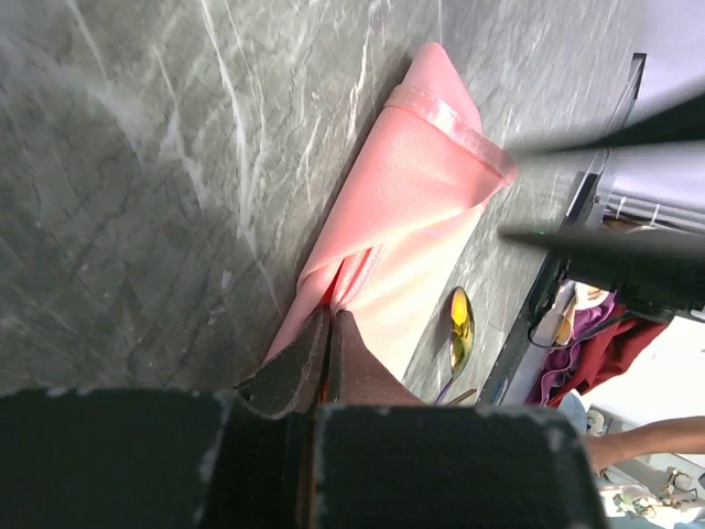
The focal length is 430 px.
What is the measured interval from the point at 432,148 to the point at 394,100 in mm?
19

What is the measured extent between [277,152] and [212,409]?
0.092m

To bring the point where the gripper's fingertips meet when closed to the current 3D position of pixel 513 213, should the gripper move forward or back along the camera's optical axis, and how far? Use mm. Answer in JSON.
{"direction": "forward", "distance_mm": 166}

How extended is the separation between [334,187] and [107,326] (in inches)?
3.04

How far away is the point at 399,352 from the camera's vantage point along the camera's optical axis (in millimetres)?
183

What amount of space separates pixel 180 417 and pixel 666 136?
119 mm

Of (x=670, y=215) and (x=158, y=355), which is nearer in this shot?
(x=158, y=355)

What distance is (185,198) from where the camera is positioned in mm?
98

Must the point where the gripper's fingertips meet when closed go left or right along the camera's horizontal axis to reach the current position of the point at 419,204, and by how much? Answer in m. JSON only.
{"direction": "right", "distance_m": 0.028}

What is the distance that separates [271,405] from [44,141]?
0.194 ft

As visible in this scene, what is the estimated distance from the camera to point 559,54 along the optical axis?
0.282m

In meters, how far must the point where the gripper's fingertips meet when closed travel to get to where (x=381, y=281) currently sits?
0.022

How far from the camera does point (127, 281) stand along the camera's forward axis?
93 mm

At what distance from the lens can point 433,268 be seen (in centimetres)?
17.6

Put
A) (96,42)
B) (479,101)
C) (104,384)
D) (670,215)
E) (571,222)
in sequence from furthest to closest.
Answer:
(670,215)
(571,222)
(479,101)
(104,384)
(96,42)

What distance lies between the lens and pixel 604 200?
25.15 inches

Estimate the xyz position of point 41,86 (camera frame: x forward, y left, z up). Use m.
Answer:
(0.070, 0.051, 0.030)

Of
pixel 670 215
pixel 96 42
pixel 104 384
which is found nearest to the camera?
pixel 96 42

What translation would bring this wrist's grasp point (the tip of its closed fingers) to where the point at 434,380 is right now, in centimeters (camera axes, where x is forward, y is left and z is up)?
(14.3, -6.3, -5.9)

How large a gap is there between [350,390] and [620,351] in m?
0.892

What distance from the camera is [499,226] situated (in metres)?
0.298

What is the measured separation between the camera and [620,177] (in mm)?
757

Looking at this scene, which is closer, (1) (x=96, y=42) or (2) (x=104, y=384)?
(1) (x=96, y=42)

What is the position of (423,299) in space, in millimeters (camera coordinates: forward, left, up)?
(180, -30, -13)

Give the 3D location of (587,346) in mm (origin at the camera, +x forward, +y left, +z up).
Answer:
(786, -435, -146)

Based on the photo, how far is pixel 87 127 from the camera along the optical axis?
0.254 ft
